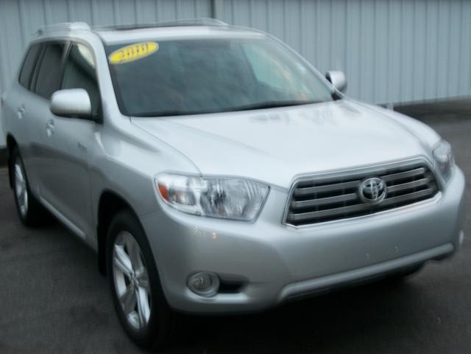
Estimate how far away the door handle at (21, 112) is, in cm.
545.3
